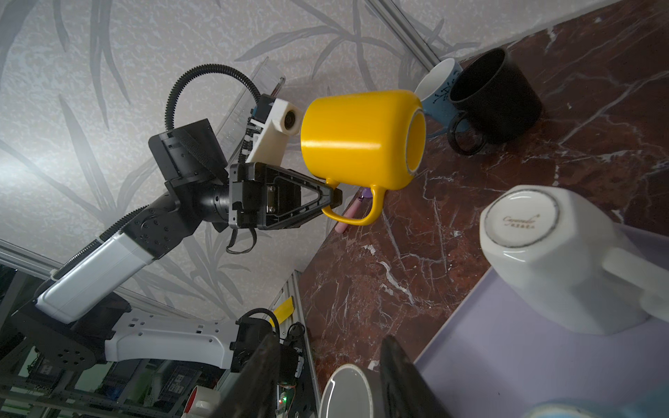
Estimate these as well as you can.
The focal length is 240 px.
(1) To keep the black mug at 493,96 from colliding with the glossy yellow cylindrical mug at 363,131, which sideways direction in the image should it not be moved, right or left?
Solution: left
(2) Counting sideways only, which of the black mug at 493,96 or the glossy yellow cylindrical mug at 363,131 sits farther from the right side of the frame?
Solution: the glossy yellow cylindrical mug
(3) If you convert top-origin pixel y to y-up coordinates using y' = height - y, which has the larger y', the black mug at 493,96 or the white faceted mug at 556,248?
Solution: the black mug
